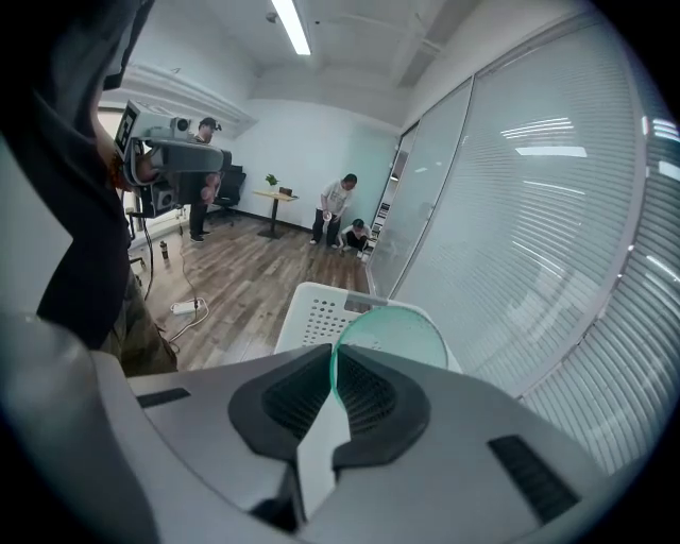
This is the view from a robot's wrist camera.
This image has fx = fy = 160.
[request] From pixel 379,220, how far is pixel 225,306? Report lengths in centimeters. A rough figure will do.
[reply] Approx. 286 centimeters.
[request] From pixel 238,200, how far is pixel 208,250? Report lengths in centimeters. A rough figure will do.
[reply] Approx. 152 centimeters.
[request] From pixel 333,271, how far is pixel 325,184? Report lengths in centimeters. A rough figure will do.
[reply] Approx. 170 centimeters.
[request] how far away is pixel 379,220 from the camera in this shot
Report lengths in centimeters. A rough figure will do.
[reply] Approx. 304 centimeters.
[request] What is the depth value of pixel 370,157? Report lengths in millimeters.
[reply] Approx. 2541 millimeters.
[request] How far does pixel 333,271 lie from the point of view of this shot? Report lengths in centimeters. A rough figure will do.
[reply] Approx. 227 centimeters.
